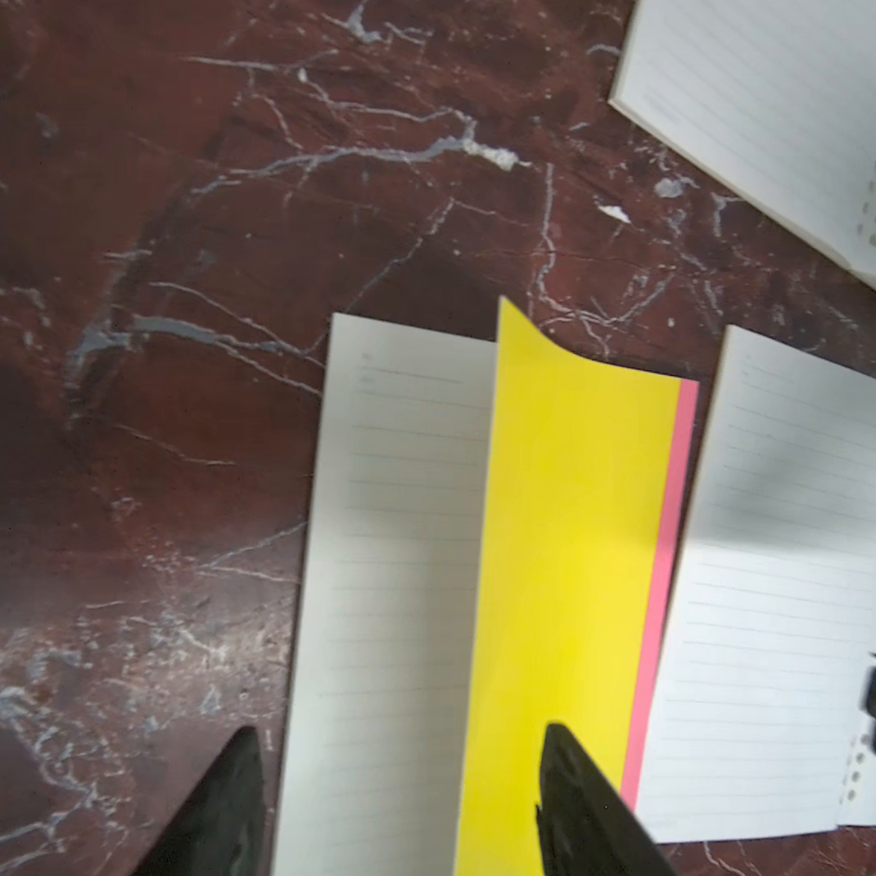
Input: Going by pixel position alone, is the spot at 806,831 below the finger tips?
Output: yes
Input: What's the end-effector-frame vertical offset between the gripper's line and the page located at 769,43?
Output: 12.0cm up
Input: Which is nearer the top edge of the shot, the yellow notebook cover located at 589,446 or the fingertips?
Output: the yellow notebook cover located at 589,446
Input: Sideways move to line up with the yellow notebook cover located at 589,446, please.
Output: 7.1cm to the right
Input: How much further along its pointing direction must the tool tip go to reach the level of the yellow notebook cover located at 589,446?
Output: about 11.9cm
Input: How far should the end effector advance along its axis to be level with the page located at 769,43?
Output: about 20.2cm
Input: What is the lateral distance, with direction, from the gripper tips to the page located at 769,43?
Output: 15.0cm to the right
